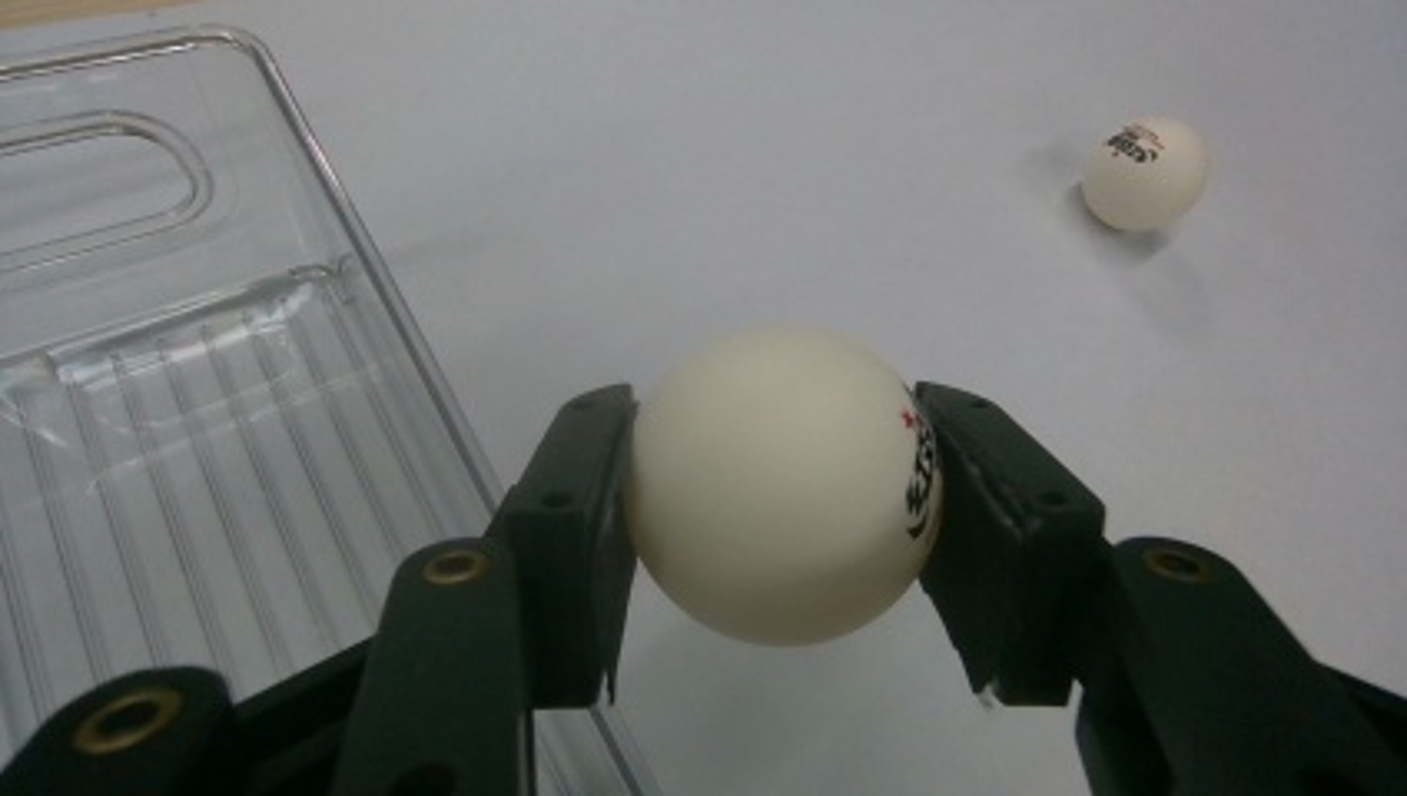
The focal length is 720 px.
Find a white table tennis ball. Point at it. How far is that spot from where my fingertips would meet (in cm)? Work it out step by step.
Where the fingertips would meet: at (765, 446), depth: about 11.4 cm
White table tennis ball: at (1149, 164), depth: about 24.4 cm
Forward = object depth - fingertip depth = 24.4 - 11.4 = 13.0 cm
Right of the fingertips: about 14.3 cm
Down from the fingertips: about -8.8 cm
Total distance = sqrt(forward^2 + right^2 + down^2) = sqrt(13.0^2 + 14.3^2 + (-8.8)^2) = 21.2 cm
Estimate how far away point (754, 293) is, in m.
0.229
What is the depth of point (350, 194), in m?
0.216
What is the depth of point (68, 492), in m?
0.165
